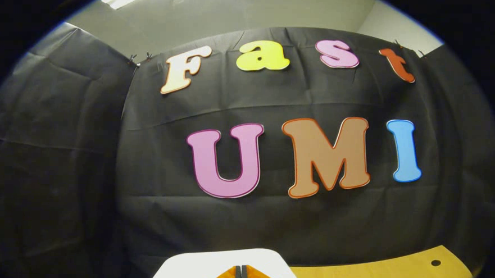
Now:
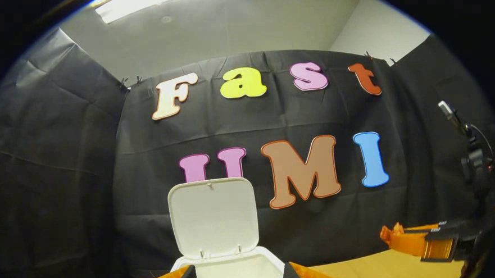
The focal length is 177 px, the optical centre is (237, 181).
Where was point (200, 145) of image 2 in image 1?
[212, 120]
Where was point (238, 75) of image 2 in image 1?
[257, 48]
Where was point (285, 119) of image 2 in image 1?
[310, 96]
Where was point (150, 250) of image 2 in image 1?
[153, 235]
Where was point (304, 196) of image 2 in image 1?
[329, 186]
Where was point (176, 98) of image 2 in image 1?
[187, 70]
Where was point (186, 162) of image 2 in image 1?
[195, 138]
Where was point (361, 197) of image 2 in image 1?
[390, 193]
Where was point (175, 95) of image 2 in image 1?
[186, 68]
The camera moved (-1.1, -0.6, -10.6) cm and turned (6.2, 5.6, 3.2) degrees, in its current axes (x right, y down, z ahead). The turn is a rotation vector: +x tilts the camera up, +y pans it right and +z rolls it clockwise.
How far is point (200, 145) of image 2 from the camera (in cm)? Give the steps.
Same point in image 1: (212, 120)
Lens distortion: too large to triangulate
Estimated depth ≈ 77.3 cm
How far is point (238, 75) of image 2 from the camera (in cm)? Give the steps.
Same point in image 1: (257, 48)
Lens distortion: too large to triangulate
Estimated depth ≈ 77.5 cm
